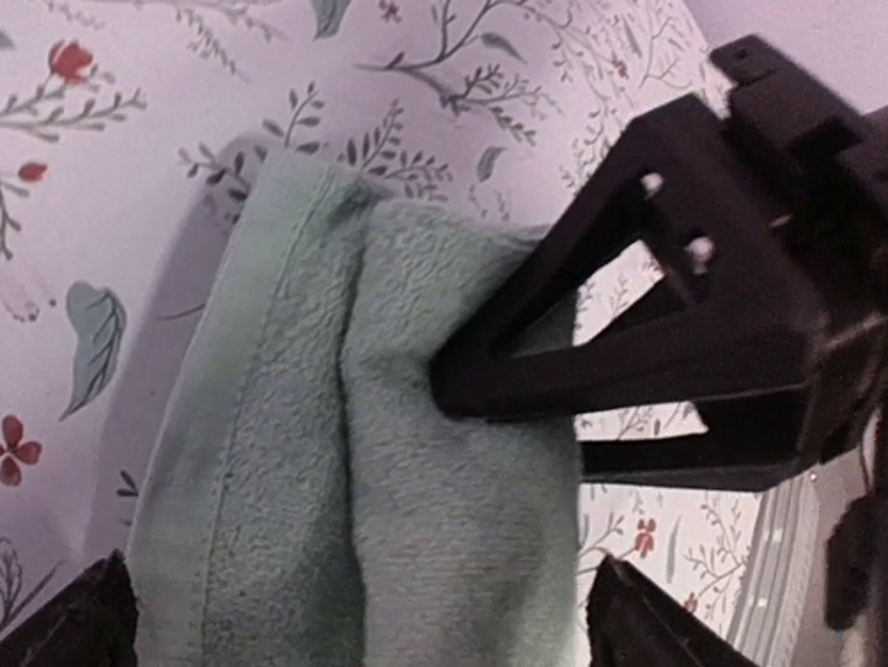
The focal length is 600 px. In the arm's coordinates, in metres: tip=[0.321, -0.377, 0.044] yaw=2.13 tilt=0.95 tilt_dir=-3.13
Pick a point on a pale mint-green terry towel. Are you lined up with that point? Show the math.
Pale mint-green terry towel: pixel (351, 556)
Going straight down, the gripper lands at: (293, 580)
Error right in the image ≈ 0.013 m
Error up in the image ≈ 0.005 m
Image right, in the arm's axes = (cos(yaw), sin(yaw)) = (cos(2.13), sin(2.13)) = (-0.531, 0.848)
Image up, in the arm's axes = (-sin(yaw), cos(yaw)) = (-0.848, -0.531)
Move = error right × image right + error up × image up = 0.013 × (-0.531, 0.848) + 0.005 × (-0.848, -0.531) = (-0.011, 0.008) m
Goal = tip + move = (0.321, -0.377) + (-0.011, 0.008) = (0.310, -0.369) m
Length of the move = √((-0.011)² + 0.008²) = 0.014 m
Lined up (within 0.02 m)? 0.014 < 0.02, so yes
